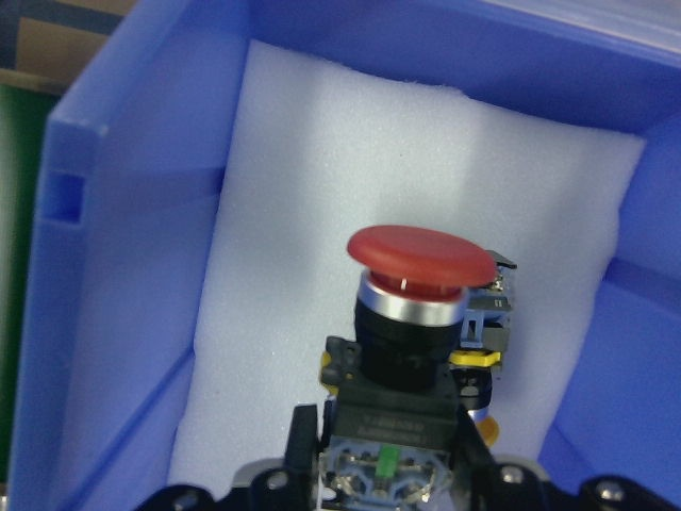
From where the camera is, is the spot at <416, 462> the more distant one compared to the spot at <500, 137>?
no
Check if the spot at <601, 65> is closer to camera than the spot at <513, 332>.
yes
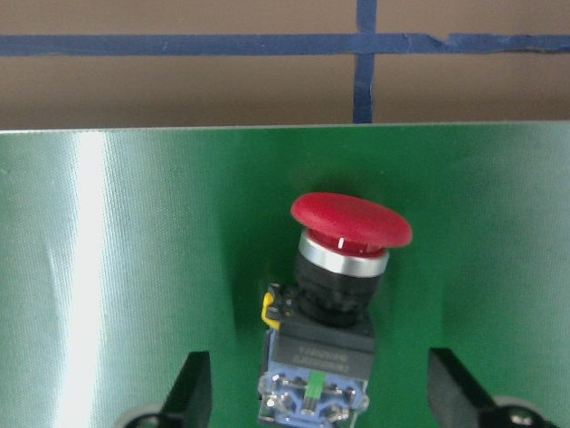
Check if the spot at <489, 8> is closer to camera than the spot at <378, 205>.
no
